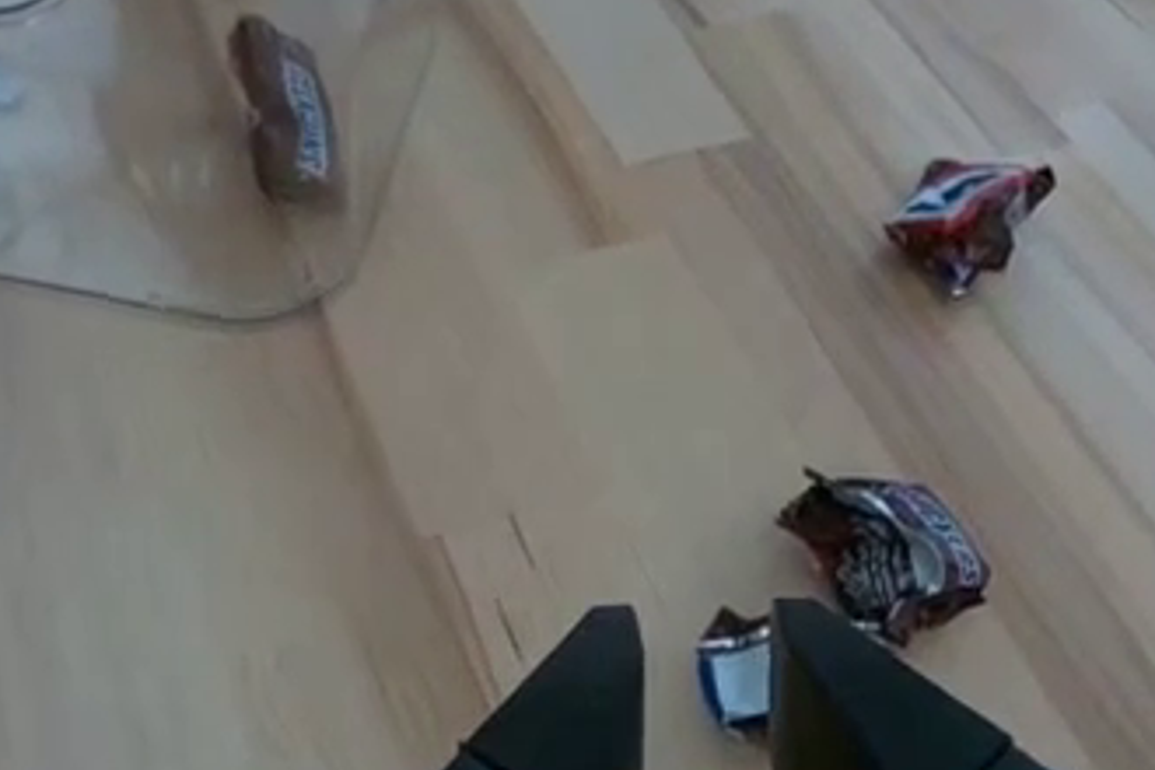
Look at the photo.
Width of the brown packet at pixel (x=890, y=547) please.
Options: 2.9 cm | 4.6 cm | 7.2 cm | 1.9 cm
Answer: 2.9 cm
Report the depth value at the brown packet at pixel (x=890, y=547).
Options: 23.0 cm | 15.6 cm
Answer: 23.0 cm
